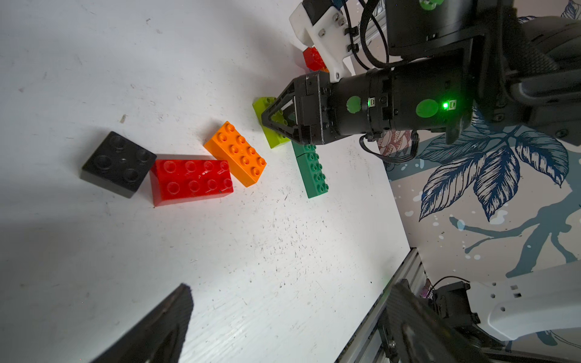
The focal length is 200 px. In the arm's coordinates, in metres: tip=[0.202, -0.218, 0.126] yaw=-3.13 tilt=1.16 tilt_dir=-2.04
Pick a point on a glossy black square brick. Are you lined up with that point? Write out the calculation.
Glossy black square brick: pixel (119, 163)
Going straight down, the gripper lands at: (185, 292)
Error right in the image ~ -0.071 m
Error up in the image ~ 0.074 m
Image right, in the arm's axes = (cos(yaw), sin(yaw)) = (cos(-3.13), sin(-3.13)) = (-1.000, -0.012)
Image up, in the arm's axes = (-sin(yaw), cos(yaw)) = (0.012, -1.000)
Move = error right * image right + error up * image up = -0.071 * (-1.000, -0.012) + 0.074 * (0.012, -1.000) = (0.072, -0.073) m
Target = tip + move = (0.202, -0.218) + (0.072, -0.073) = (0.274, -0.291) m
Length of the move = sqrt(0.072**2 + (-0.073)**2) = 0.103 m
Lined up (within 0.02 m)? 0.103 >= 0.02, so no
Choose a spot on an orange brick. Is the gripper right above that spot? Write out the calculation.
Orange brick: pixel (228, 146)
Going straight down, the gripper lands at: (185, 292)
Error right in the image ~ 0.005 m
Error up in the image ~ 0.125 m
Image right, in the arm's axes = (cos(yaw), sin(yaw)) = (cos(-3.13), sin(-3.13)) = (-1.000, -0.012)
Image up, in the arm's axes = (-sin(yaw), cos(yaw)) = (0.012, -1.000)
Move = error right * image right + error up * image up = 0.005 * (-1.000, -0.012) + 0.125 * (0.012, -1.000) = (-0.004, -0.125) m
Target = tip + move = (0.202, -0.218) + (-0.004, -0.125) = (0.198, -0.343) m
Length of the move = sqrt((-0.004)**2 + (-0.125)**2) = 0.125 m
Lined up (within 0.02 m)? 0.125 >= 0.02, so no
